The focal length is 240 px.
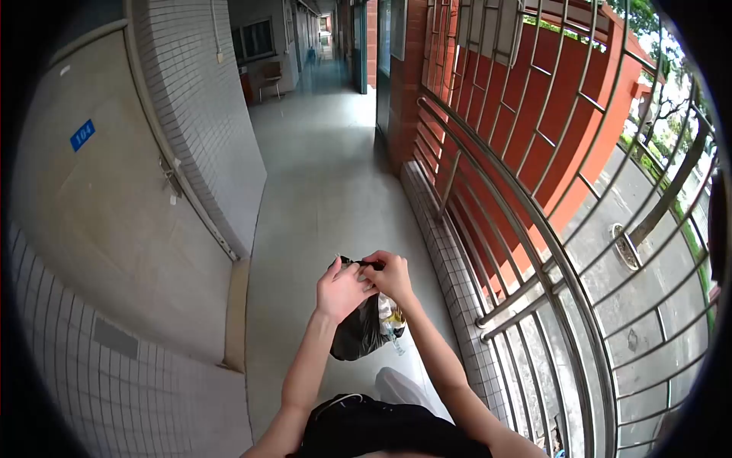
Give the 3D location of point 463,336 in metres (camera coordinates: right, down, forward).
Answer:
(0.613, 0.698, 1.310)

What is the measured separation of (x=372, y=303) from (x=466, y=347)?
1.161 meters

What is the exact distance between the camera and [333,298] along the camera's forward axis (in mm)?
383

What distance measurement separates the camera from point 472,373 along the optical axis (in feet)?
3.835

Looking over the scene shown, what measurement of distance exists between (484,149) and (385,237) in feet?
3.995

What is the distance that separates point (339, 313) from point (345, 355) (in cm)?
33.9

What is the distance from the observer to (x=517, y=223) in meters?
0.941

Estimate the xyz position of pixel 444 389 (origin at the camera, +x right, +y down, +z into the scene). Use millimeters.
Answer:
(139, 293, 336)

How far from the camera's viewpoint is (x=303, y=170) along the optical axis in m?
2.346

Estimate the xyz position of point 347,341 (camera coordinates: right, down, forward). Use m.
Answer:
(-0.056, 0.303, 0.574)

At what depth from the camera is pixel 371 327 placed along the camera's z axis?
53.7 cm

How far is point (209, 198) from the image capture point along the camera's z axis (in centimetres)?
125.4

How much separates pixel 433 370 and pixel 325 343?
20.4 cm

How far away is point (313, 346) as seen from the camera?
36.4cm

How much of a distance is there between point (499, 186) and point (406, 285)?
3.019 feet

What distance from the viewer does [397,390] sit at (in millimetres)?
599

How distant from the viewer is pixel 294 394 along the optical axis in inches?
12.46
